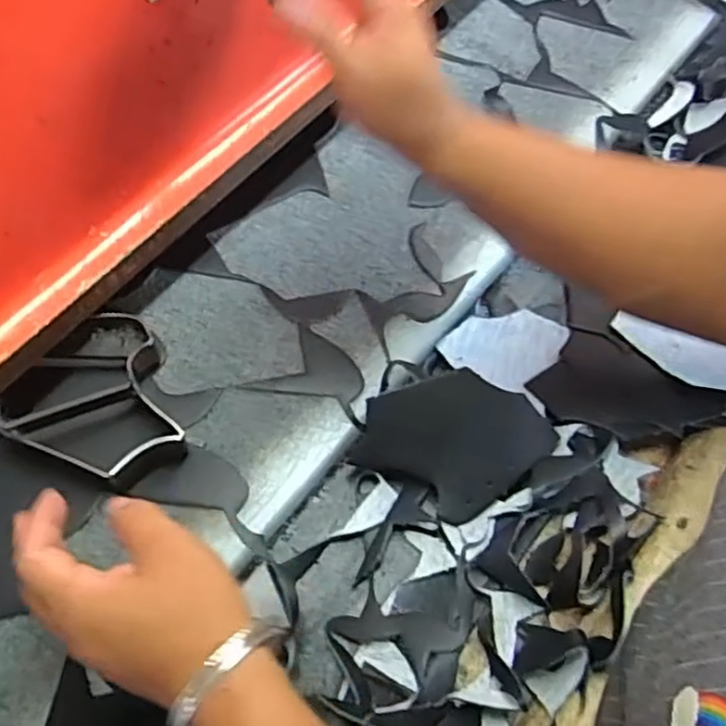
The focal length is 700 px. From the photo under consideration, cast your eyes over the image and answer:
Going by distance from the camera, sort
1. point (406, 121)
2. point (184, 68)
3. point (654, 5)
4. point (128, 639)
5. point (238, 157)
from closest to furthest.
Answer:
point (128, 639) → point (406, 121) → point (184, 68) → point (238, 157) → point (654, 5)

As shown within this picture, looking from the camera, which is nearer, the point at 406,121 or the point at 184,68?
the point at 406,121

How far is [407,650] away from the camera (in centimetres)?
43.6

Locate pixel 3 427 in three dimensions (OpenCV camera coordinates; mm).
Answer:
(-223, 40, 436)

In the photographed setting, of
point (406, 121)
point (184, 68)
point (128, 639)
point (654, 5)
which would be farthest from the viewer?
point (654, 5)

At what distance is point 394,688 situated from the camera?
1.392 feet

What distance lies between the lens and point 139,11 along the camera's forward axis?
38.6 cm

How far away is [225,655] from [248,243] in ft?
1.083

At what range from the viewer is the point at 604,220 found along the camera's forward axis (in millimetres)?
419

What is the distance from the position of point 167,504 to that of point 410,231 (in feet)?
0.915

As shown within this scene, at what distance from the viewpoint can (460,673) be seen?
0.429 metres

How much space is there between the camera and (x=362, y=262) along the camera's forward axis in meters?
0.551

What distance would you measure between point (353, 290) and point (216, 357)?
0.115 metres

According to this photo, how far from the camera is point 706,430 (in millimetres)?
485

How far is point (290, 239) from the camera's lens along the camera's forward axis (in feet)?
1.827

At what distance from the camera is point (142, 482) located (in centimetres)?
45.7

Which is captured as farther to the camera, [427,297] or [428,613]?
[427,297]

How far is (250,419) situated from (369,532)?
0.366 ft

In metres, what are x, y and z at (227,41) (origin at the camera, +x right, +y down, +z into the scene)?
(-0.087, -0.207, 0.453)

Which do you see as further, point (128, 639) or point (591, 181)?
point (591, 181)

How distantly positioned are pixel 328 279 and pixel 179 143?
143 mm

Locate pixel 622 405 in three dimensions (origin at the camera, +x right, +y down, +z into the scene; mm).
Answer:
(187, 30, 507)

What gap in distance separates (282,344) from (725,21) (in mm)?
575
